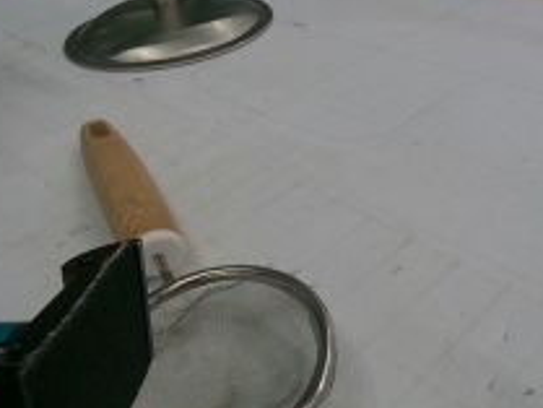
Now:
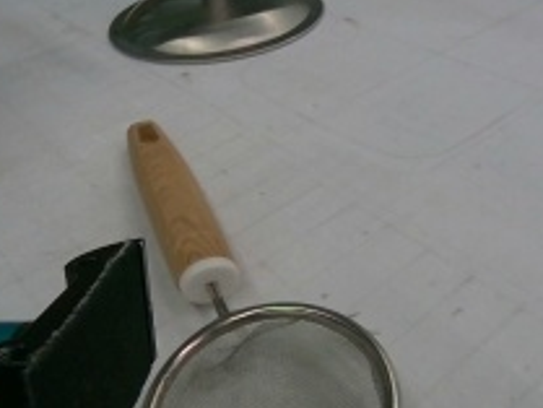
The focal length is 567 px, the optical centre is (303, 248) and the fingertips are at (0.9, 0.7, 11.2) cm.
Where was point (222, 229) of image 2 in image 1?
[171, 212]
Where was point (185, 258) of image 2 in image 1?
[131, 232]
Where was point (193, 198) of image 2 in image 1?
[142, 183]
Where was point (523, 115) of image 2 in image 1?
[461, 97]
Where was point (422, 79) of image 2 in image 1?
[366, 71]
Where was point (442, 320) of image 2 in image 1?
[383, 278]
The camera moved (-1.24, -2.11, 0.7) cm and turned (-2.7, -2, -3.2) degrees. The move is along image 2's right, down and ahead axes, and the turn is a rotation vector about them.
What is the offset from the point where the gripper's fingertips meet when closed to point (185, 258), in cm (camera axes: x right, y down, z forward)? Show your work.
Same point in image 1: (131, 232)
Lens distortion: small
Without the rotation = (131, 232) rotated by (2.7, 2, 3.2) degrees = (154, 197)
Disparity in y = 197 − 258 = -61 px
Pixels from centre = 197 − 248 = -51 px
Depth = (focal length × move down − pixels from centre × move ahead) / disparity = (567 × (-2.11) − (-51) × 0.7) / (-61) = (-1196.37 − (-35.7)) / (-61) = -1160.67 / (-61) = 19.0 cm
Right of the camera = (x − centre x) × depth / focal length = (185 − 303) × 19.0 / 567 = -4.0 cm
Down from the camera = (y − centre y) × depth / focal length = (258 − 248) × 19.0 / 567 = 0.3 cm
From the fingertips = (right, down, depth) − fingertips = (-4.0, 0.3, 19.0) − (0.9, 0.7, 11.2) = (-4.9, -0.4, 7.8) cm
Between the fingers? no
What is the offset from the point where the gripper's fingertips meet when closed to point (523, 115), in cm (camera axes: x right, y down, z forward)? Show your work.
Same point in image 1: (461, 97)
Lens distortion: small
Without the rotation = (461, 97) rotated by (2.7, 2, 3.2) degrees = (494, 76)
Disparity in y = 76 − 115 = -39 px
Pixels from centre = 76 − 248 = -172 px
Depth = (focal length × move down − pixels from centre × move ahead) / disparity = (567 × (-2.11) − (-172) × 0.7) / (-39) = (-1196.37 − (-120.4)) / (-39) = -1075.97 / (-39) = 27.6 cm
Right of the camera = (x − centre x) × depth / focal length = (523 − 303) × 27.6 / 567 = 10.7 cm
Down from the camera = (y − centre y) × depth / focal length = (115 − 248) × 27.6 / 567 = -6.5 cm
From the fingertips = (right, down, depth) − fingertips = (10.7, -6.5, 27.6) − (0.9, 0.7, 11.2) = (9.8, -7.2, 16.4) cm
Between the fingers? no
